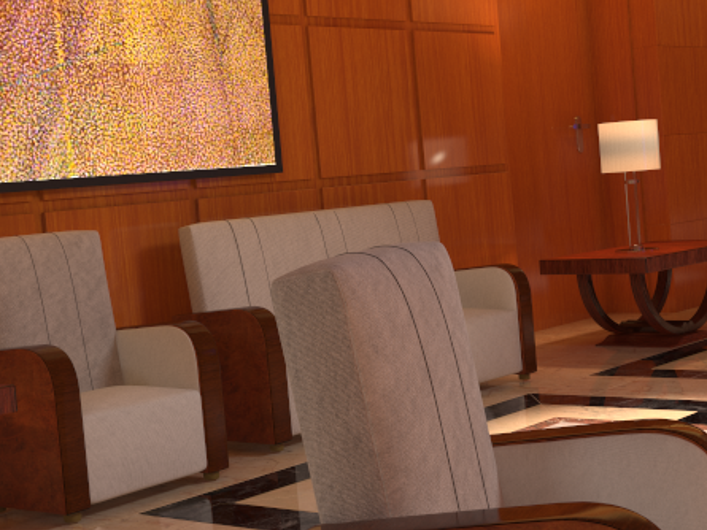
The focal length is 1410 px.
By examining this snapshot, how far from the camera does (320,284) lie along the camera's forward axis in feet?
6.98

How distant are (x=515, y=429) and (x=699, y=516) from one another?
10.8 feet

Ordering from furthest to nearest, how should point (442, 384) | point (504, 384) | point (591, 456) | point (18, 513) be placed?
point (504, 384), point (18, 513), point (591, 456), point (442, 384)

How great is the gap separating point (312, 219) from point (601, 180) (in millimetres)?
3551

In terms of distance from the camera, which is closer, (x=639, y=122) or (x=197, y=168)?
(x=197, y=168)

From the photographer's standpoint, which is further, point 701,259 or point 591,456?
point 701,259

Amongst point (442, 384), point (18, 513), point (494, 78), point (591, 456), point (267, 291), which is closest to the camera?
point (442, 384)

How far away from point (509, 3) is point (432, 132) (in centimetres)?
158

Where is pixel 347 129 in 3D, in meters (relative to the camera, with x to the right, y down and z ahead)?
(-0.03, -0.69, 7.17)

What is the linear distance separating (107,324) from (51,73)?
3.58 feet

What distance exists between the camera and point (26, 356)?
4864mm

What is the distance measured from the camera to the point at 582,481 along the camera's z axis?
2526 mm

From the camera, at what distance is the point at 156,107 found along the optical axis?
6.22 m

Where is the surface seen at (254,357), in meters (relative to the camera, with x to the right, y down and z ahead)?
(-0.39, 0.37, 5.71)

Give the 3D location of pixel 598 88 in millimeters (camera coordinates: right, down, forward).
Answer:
(1666, -1211, 9482)

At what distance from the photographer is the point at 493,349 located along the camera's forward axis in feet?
22.0

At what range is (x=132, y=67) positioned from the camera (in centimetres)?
614

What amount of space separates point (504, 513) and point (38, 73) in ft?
13.8

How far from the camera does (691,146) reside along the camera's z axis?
9468 millimetres

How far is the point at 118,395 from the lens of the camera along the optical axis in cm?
511

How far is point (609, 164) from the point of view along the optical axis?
7.76 meters

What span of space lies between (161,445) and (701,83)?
227 inches

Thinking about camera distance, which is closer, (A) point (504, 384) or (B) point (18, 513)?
(B) point (18, 513)
